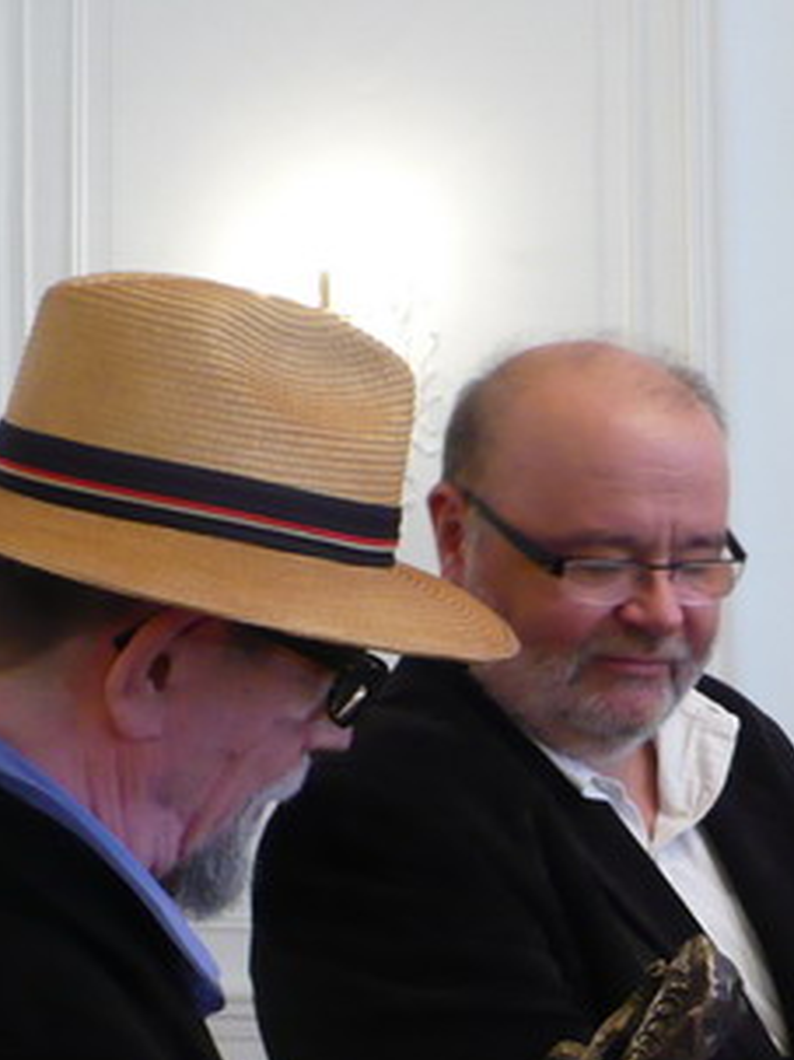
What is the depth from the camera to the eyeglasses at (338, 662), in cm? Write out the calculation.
Opposite edges: (127, 627), (363, 711)
True size parallel to the image plane ≈ 13.3 cm
Size in the image = √((363 − 127)² + (711 − 627)²) = 251 px
Focal length ≈ 2390 px
Depth = focal length × true size ÷ size in the image = 2390 × 13.3 ÷ 251 = 126.6 cm
